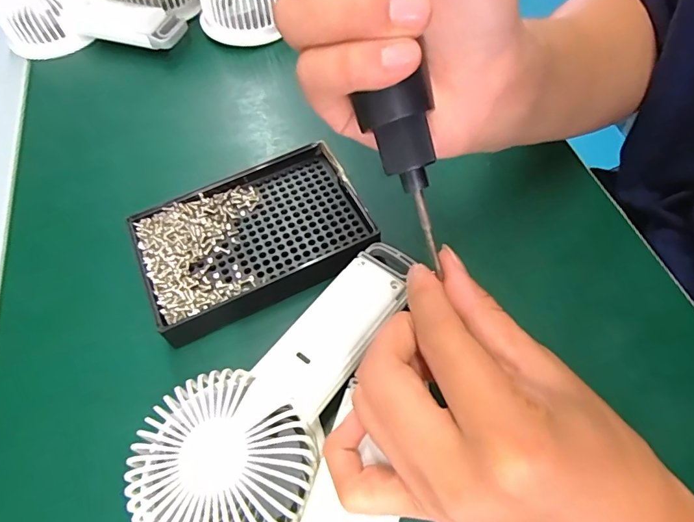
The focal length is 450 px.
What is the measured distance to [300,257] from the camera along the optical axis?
0.890 feet

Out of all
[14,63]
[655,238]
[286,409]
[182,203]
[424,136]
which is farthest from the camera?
[14,63]

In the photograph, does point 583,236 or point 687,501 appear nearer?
point 687,501

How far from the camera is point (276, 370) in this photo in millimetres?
216

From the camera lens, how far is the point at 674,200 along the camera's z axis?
0.308 meters

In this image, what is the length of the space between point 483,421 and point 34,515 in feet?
0.775

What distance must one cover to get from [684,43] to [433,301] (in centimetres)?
23.0

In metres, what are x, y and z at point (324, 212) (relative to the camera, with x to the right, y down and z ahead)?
(-0.015, -0.031, 0.287)

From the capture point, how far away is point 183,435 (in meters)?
0.195

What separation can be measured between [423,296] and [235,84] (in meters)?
0.285

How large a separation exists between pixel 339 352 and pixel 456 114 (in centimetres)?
12.2

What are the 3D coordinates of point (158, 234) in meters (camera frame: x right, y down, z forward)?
(-0.117, -0.016, 0.278)

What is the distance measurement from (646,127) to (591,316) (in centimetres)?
15.5

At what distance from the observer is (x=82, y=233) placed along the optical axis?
314 mm

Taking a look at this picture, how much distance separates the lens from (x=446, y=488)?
0.144 metres

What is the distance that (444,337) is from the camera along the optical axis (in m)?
0.161

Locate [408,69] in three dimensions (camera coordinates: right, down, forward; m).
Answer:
(0.021, -0.065, 0.154)

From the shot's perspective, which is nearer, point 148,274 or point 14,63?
point 148,274

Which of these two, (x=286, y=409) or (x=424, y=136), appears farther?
(x=286, y=409)

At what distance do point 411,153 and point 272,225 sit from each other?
0.440 ft

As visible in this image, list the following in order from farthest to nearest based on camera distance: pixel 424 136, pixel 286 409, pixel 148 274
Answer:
pixel 148 274, pixel 286 409, pixel 424 136

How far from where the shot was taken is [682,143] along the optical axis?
0.287 metres

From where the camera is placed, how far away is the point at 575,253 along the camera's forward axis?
26.8 centimetres
